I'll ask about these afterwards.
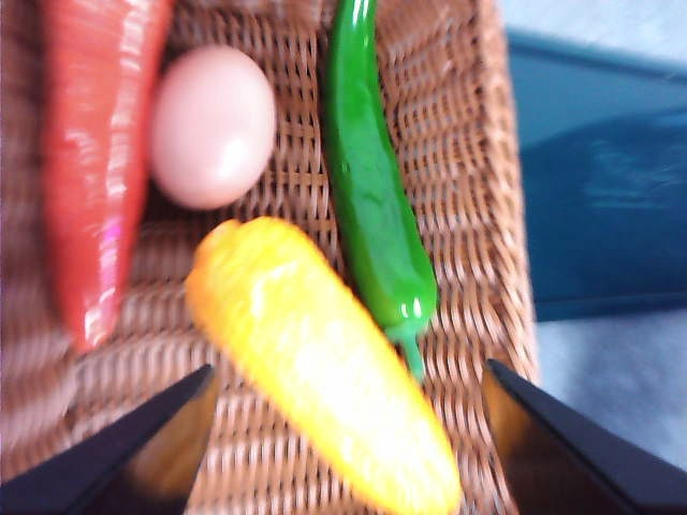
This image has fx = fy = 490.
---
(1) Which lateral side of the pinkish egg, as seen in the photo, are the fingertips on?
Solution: right
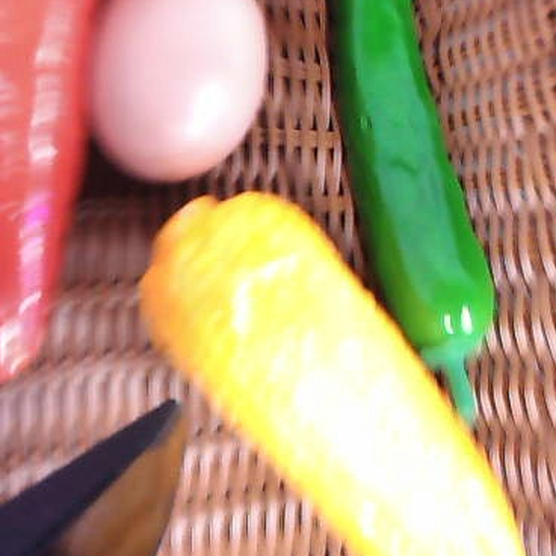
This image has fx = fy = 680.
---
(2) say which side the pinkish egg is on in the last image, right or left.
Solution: left
